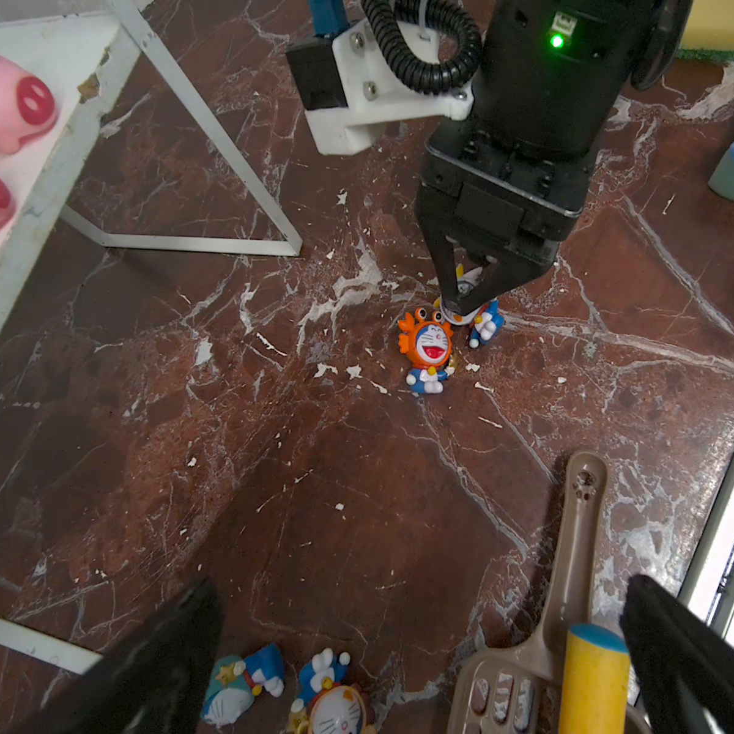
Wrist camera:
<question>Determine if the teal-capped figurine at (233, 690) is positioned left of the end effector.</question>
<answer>yes</answer>
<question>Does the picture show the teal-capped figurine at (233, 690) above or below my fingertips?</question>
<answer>The teal-capped figurine at (233, 690) appears below the fingertips in the picture.</answer>
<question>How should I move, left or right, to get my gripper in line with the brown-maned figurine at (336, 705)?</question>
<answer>The brown-maned figurine at (336, 705)? left.</answer>
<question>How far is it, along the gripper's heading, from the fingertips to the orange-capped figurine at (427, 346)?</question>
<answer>Still 6.6 inches.</answer>
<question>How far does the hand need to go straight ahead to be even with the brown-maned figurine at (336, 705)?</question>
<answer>Approximately 2.0 inches.</answer>
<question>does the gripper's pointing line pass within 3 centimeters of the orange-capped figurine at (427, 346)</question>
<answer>yes</answer>
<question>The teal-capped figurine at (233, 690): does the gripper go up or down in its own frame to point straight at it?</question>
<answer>It's down.</answer>
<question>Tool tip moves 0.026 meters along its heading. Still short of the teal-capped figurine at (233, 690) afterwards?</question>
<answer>yes</answer>
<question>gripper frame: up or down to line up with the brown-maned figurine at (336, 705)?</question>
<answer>Shift down.</answer>
